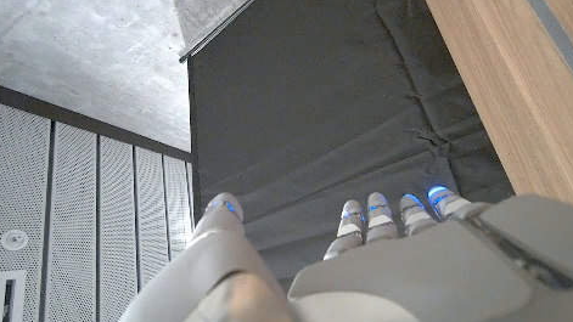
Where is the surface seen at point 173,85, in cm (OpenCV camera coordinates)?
(-56.3, -34.7, 142.3)

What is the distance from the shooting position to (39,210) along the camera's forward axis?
3.917 feet

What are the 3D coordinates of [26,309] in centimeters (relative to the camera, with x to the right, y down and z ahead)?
(-94.9, 50.3, 105.1)

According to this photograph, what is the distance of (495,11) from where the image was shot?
1.008ft

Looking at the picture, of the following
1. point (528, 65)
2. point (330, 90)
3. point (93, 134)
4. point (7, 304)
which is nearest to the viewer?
point (528, 65)

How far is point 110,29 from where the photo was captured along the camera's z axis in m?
1.106

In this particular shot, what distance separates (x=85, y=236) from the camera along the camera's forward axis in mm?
1302

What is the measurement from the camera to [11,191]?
1.143 metres

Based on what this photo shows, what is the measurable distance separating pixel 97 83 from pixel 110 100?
0.115m

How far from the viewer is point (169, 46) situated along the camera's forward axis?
1.212 metres

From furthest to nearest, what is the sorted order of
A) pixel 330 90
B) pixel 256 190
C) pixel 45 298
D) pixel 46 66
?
pixel 46 66, pixel 45 298, pixel 256 190, pixel 330 90

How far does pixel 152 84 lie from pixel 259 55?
0.706 m

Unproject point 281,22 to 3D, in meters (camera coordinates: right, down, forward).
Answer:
(-0.012, -0.430, 0.934)

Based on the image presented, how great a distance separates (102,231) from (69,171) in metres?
0.294

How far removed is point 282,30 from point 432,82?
528 mm

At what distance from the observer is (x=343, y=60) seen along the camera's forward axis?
747 mm

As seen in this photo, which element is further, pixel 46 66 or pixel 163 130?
pixel 163 130

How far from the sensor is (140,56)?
123.4 centimetres

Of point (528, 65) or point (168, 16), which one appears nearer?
point (528, 65)

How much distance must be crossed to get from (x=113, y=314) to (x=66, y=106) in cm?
94.3

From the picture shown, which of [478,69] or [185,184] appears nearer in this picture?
[478,69]

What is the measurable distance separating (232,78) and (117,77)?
650mm

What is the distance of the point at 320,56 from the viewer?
0.799m
